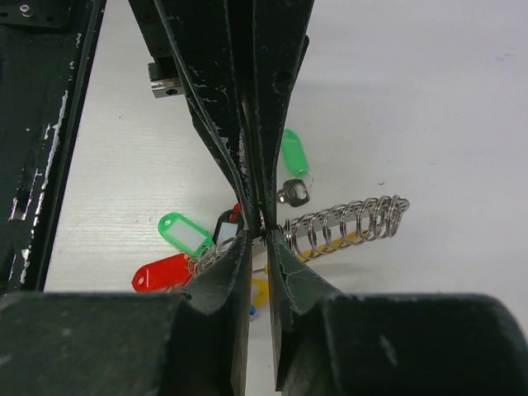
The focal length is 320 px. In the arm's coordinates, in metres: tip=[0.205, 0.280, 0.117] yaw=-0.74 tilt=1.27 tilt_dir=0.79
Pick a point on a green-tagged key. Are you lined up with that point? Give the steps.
Green-tagged key: at (176, 228)
Where the gripper would land if it went straight down: (240, 272)
Error right in the image ≈ -0.051 m
Error up in the image ≈ 0.032 m
Image right, in the arm's axes = (cos(yaw), sin(yaw)) = (cos(-0.74), sin(-0.74)) = (0.738, -0.674)
Image up, in the arm's axes = (-sin(yaw), cos(yaw)) = (0.674, 0.738)
Move = error right × image right + error up × image up = -0.051 × (0.738, -0.674) + 0.032 × (0.674, 0.738) = (-0.016, 0.058) m
Target = tip + move = (0.205, 0.280) + (-0.016, 0.058) = (0.189, 0.338) m
Length of the move = √((-0.016)² + 0.058²) = 0.060 m
Lined up (within 0.02 m)? 0.060 ≥ 0.02, so no
